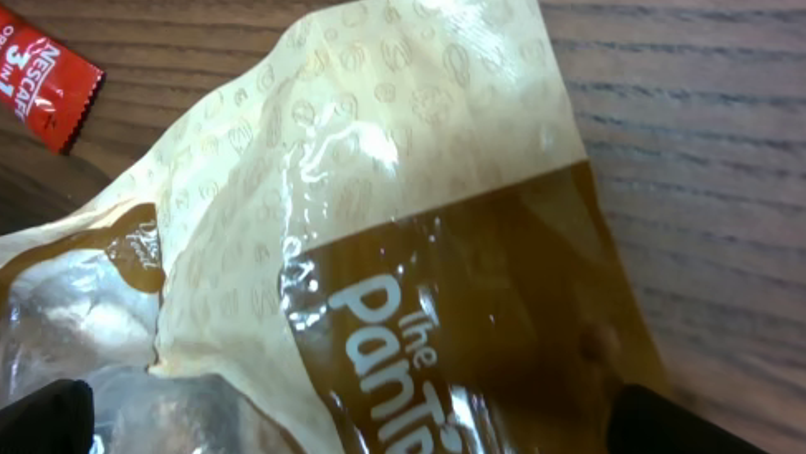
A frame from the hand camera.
Measuring horizontal pixel position from the image's left edge, is the packet near x=40, y=80 nearer to that edge than the long snack pack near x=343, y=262? -> yes
Is it correct to say that the long snack pack sits farther from the camera than the packet near x=40, y=80? -> no
Cropping slivers off the image's lower edge, which object is lost sooner, the long snack pack or the packet near x=40, y=80? -> the long snack pack
If the packet near x=40, y=80 and the long snack pack were towed in a line straight toward the camera, would the long snack pack be in front? -> yes
Exchanging the packet near x=40, y=80 with the long snack pack, does the long snack pack travel toward the image's left or right side? -> left
